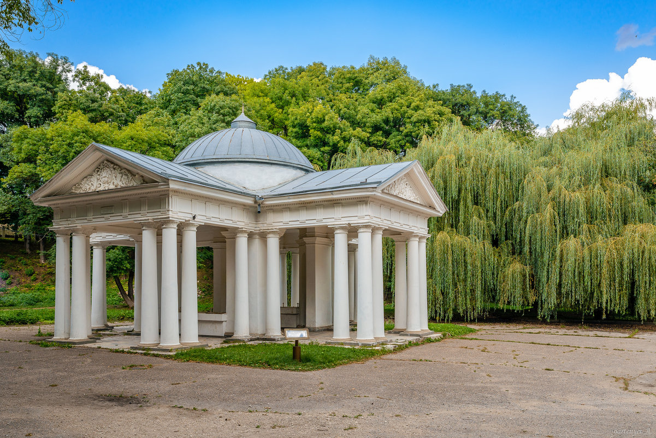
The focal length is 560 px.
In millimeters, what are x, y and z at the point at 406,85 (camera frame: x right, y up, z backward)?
(5566, 9537, -40188)

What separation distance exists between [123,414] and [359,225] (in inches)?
380

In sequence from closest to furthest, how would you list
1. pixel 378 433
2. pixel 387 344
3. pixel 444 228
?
1. pixel 378 433
2. pixel 387 344
3. pixel 444 228

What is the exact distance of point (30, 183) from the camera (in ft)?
117

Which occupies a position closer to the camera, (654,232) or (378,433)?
(378,433)

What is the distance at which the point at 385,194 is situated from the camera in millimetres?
16953

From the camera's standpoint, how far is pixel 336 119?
3766 centimetres

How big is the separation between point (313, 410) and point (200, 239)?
1493 cm

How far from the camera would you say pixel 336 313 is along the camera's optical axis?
16.9m

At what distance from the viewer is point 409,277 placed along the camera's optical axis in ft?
65.0

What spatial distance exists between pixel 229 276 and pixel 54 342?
5762 mm

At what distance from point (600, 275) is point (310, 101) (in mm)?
23986

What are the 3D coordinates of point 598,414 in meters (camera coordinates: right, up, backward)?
(4.11, -2.96, -8.57)

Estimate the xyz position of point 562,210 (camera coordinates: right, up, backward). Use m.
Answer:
(9.71, 0.34, -23.31)

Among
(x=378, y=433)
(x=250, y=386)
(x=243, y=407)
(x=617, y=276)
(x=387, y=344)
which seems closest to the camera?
(x=378, y=433)

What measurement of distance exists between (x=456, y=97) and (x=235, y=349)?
3375 cm

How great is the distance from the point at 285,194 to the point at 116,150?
5179 mm

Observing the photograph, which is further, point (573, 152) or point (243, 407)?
point (573, 152)

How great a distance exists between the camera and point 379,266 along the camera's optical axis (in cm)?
1772

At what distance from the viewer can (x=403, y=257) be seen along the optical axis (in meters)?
20.6

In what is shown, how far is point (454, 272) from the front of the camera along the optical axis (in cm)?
2412

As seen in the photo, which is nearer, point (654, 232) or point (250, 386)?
point (250, 386)

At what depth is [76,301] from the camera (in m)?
17.6
